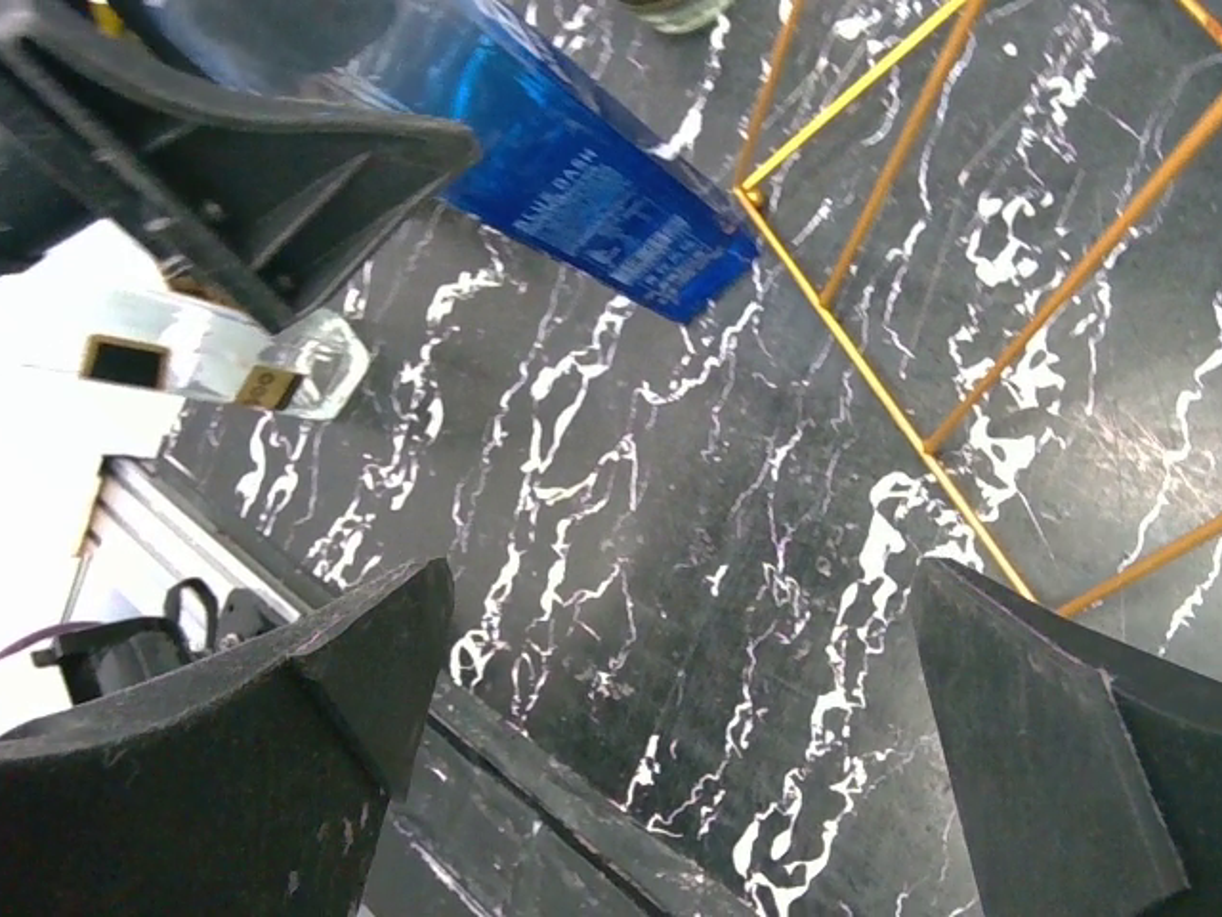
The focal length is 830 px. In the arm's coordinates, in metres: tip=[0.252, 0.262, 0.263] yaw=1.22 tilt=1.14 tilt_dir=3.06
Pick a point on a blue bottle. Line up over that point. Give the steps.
Blue bottle: pixel (568, 186)
Spot straight below the gripper: (955, 599)
Error right in the image ≈ -0.103 m
Error up in the image ≈ 0.155 m
Image right, in the arm's axes = (cos(yaw), sin(yaw)) = (cos(1.22), sin(1.22)) = (0.344, 0.939)
Image up, in the arm's axes = (-sin(yaw), cos(yaw)) = (-0.939, 0.344)
Move = error right · image right + error up · image up = -0.103 · (0.344, 0.939) + 0.155 · (-0.939, 0.344) = (-0.181, -0.043) m
Goal = tip + move = (0.252, 0.262) + (-0.181, -0.043) = (0.071, 0.219) m
Distance to move = √((-0.181)² + (-0.043)²) = 0.186 m
Lined up already (within 0.02 m)? 0.186 ≥ 0.02, so no
